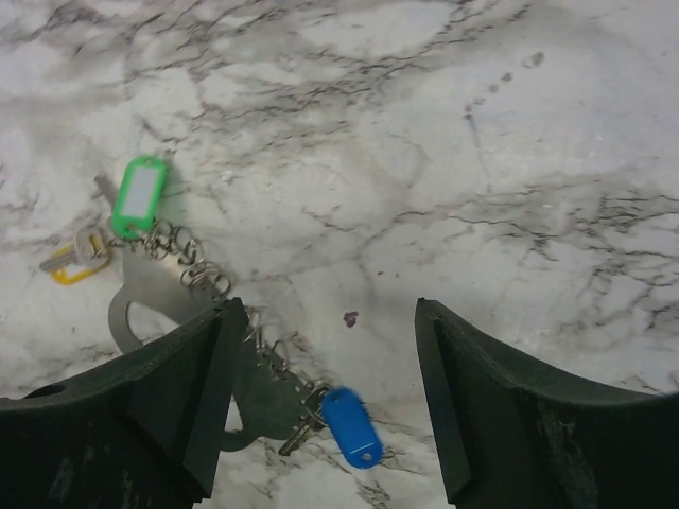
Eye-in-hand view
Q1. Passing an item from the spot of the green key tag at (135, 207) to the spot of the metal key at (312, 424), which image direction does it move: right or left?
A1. Right.

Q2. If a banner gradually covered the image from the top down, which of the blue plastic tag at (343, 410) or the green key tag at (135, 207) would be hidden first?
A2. The green key tag.

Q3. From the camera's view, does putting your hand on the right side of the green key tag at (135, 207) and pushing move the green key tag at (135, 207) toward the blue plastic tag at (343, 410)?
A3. No.

